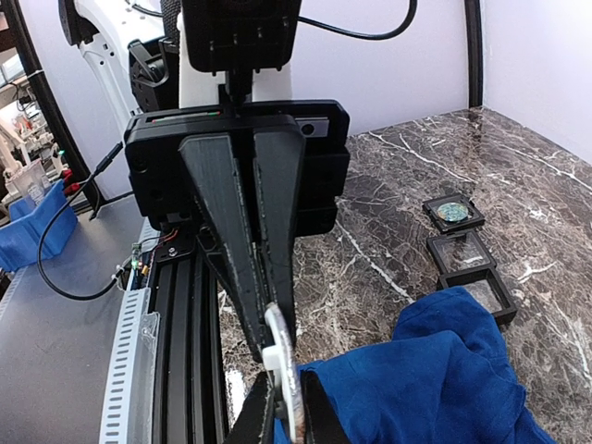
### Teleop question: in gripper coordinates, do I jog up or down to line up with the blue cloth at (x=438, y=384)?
down

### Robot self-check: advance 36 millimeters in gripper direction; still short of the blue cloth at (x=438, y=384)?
Yes.

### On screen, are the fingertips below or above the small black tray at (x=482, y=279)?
Below.

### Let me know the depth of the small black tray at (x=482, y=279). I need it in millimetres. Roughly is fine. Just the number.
309

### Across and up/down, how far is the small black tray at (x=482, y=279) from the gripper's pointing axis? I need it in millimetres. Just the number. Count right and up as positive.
+219, -104

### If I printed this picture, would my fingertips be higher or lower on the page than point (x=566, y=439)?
Higher.

